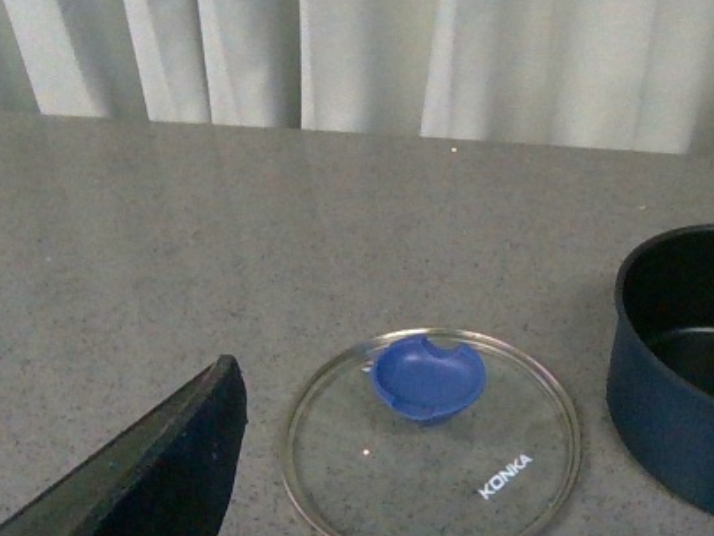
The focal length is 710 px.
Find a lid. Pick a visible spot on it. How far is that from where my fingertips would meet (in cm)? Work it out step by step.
Where the fingertips would meet: at (516, 386), depth ~ 10.2 cm
Lid: at (434, 473), depth ~ 38.1 cm
Forward = object depth - fingertip depth = 38.1 - 10.2 = 27.9 cm
Right of the fingertips ~ -2.0 cm
Down from the fingertips ~ 10.6 cm
Total distance = sqrt(forward**2 + right**2 + down**2) = sqrt(27.9**2 + (-2.0)**2 + 10.6**2) = 29.9 cm
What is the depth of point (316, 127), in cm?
74.7
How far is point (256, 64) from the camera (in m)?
0.713
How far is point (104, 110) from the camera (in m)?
0.775
